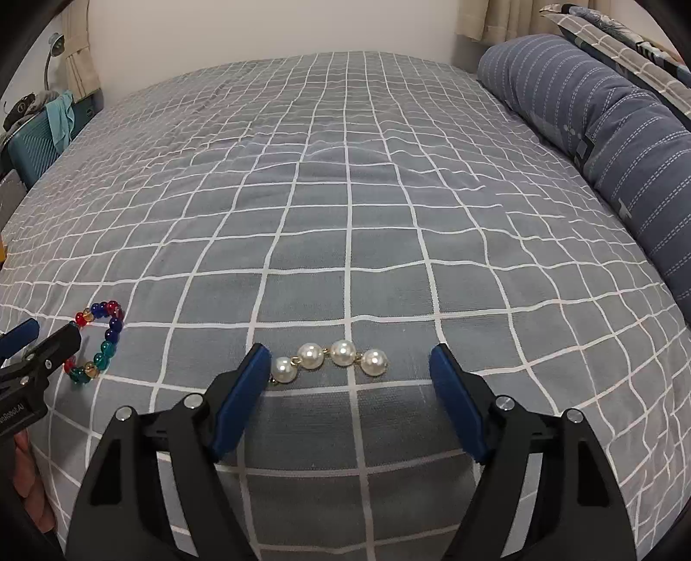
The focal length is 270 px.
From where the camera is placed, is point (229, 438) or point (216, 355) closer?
point (229, 438)

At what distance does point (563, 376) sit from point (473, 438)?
9.6 centimetres

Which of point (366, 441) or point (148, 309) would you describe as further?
point (148, 309)

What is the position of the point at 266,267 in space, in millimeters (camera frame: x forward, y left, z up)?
(155, 53, 8)

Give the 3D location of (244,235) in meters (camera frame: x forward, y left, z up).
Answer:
(0.174, 0.076, 0.032)

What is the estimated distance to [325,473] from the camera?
0.085 metres

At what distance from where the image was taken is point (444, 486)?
8.1 cm

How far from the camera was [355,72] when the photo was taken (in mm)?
527

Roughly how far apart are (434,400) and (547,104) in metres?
0.607

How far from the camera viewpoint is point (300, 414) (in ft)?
0.327

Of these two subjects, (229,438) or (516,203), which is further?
(516,203)

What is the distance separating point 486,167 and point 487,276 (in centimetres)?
20.0

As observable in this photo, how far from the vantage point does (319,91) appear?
463 millimetres

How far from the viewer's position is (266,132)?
1.026 feet

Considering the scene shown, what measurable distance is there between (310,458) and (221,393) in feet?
0.149

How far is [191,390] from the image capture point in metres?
0.101

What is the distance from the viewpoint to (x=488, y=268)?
16.3 cm

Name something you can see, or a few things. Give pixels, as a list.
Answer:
- long blue striped pillow (604,142)
